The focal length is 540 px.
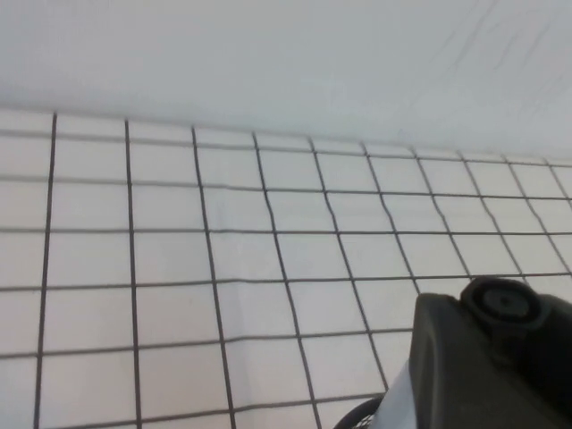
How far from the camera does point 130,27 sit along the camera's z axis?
350 mm

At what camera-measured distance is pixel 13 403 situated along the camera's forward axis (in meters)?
0.264

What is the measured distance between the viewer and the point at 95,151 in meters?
0.377

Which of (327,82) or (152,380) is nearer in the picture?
(152,380)

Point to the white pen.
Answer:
(399, 403)

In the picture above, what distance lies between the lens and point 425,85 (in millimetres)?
435

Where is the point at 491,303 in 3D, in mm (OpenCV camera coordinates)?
(42, 16, 109)

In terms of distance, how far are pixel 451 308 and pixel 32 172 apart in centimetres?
31.6

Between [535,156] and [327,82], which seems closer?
[327,82]

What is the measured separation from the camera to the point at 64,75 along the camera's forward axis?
1.214ft

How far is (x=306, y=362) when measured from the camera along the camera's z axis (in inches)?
12.53

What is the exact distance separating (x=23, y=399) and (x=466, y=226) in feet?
1.080

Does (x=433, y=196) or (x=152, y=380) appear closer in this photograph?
(x=152, y=380)

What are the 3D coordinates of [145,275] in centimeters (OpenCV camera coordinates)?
(-8.1, 3.2, 32.6)

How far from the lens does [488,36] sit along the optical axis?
40.7 cm

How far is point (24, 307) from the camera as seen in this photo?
0.295 metres

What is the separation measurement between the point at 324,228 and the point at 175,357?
0.474ft

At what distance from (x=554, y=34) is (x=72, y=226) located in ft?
1.233
